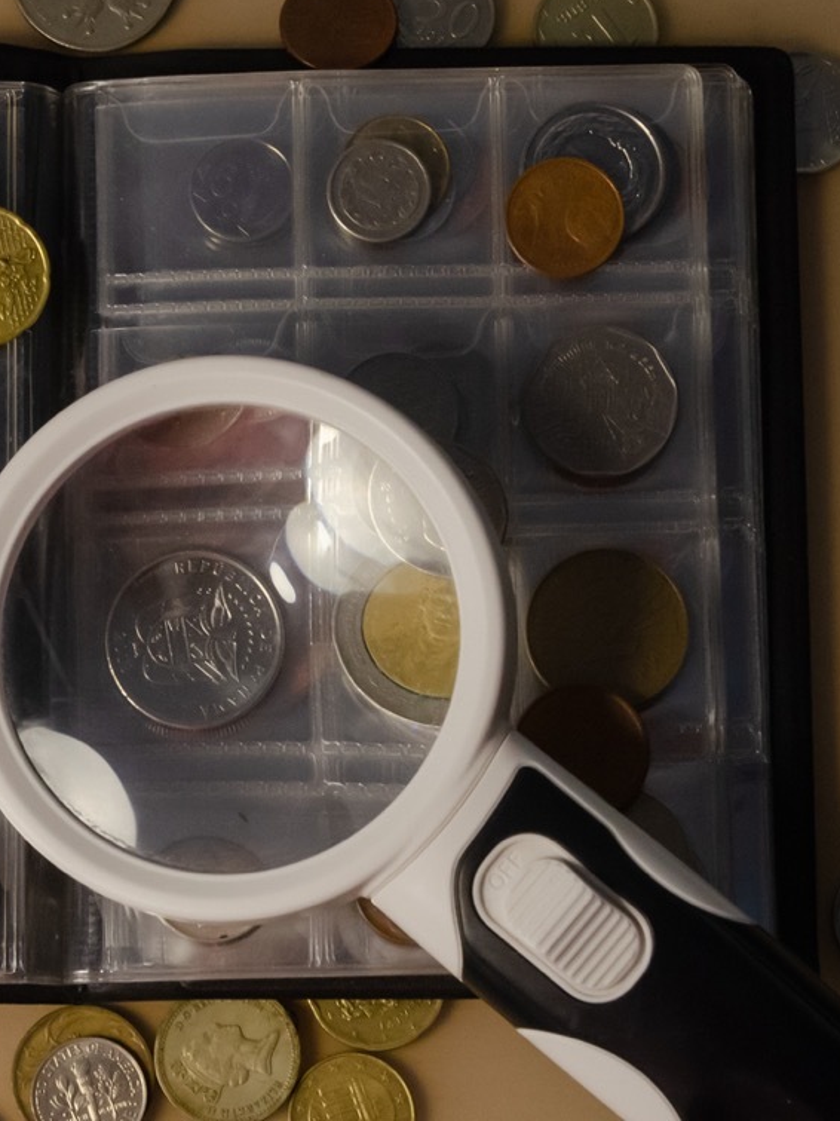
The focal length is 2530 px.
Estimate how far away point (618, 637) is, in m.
0.381
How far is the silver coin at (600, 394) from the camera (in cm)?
38.4
